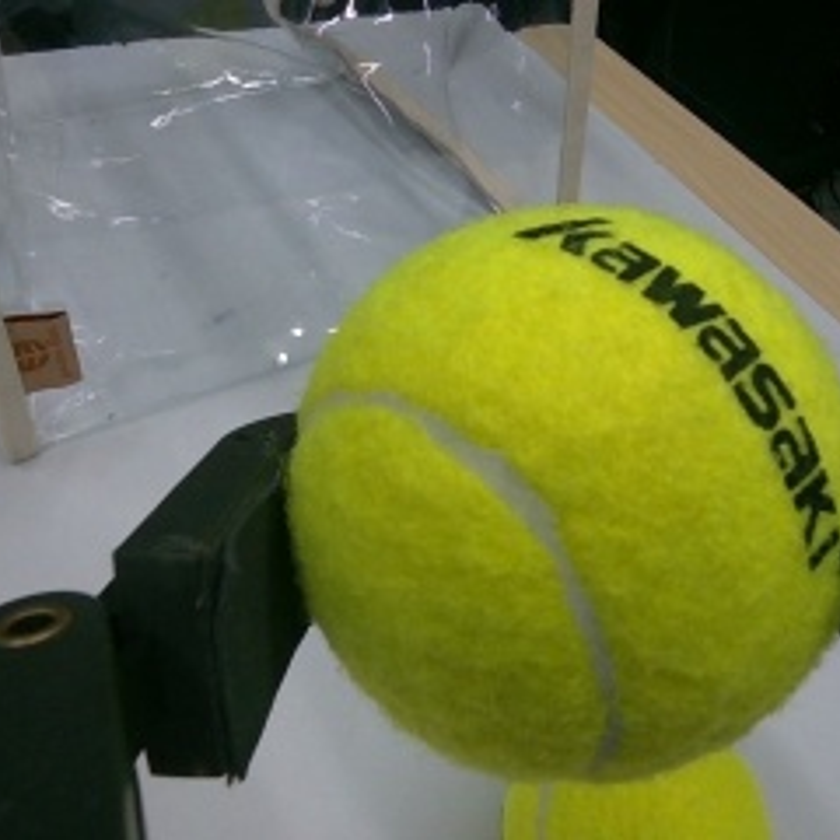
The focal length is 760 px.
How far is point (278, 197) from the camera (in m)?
0.375
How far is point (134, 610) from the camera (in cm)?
6.7
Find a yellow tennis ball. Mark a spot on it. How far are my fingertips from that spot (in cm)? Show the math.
Where the fingertips would meet: pixel (556, 463), depth ≈ 11.2 cm
Yellow tennis ball: pixel (579, 488), depth ≈ 6.5 cm
Forward = object depth - fingertip depth = 6.5 - 11.2 = -4.7 cm
Right of the fingertips ≈ -0.2 cm
Down from the fingertips ≈ -0.1 cm
Total distance = sqrt(forward^2 + right^2 + down^2) = sqrt((-4.7)^2 + (-0.2)^2 + (-0.1)^2) = 4.7 cm
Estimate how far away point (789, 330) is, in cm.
7.5
